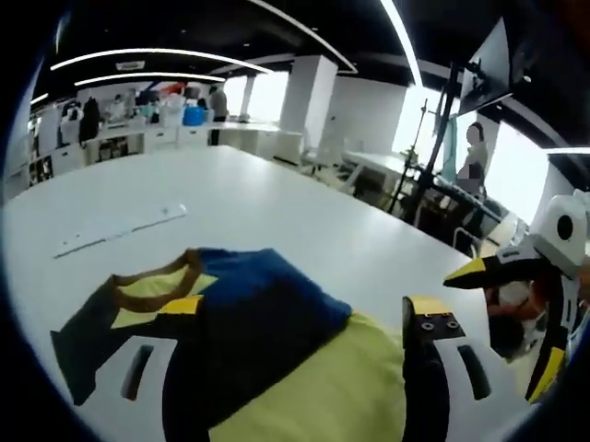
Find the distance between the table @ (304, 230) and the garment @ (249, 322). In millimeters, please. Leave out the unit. 213
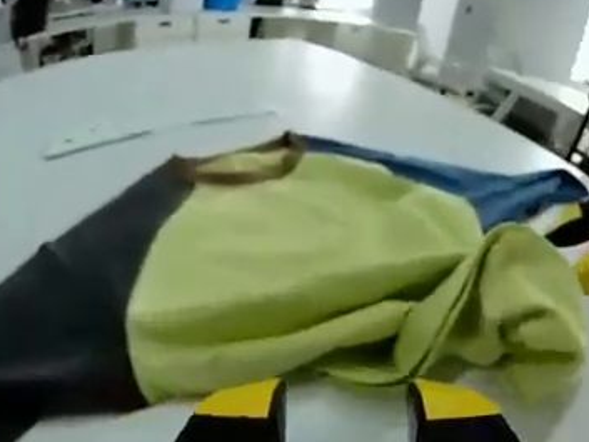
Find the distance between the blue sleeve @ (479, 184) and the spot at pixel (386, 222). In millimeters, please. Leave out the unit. 166
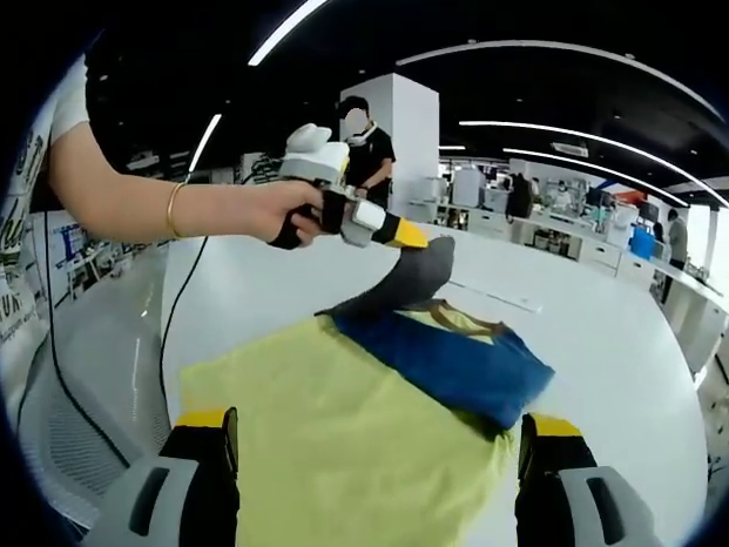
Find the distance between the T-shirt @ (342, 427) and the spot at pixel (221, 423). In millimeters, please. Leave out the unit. 160
